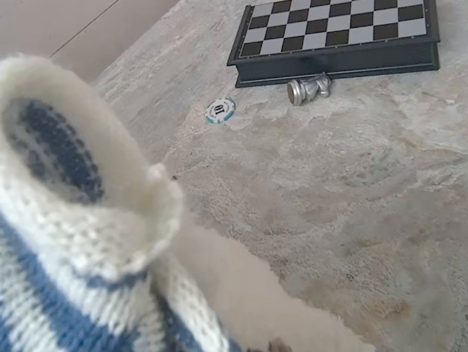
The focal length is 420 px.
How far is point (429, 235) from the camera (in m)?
0.36
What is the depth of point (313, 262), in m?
0.38
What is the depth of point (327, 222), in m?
0.40
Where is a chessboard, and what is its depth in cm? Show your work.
Pixel: (362, 31)
Edge pixels: (234, 41), (437, 21)
Span in the image = √((437 − 234)² + (41 − 21)²) = 204 px
Real span ≈ 24.6 cm
Depth = focal length × real span ÷ span in the image = 420 × 24.6 ÷ 204 = 50.6 cm
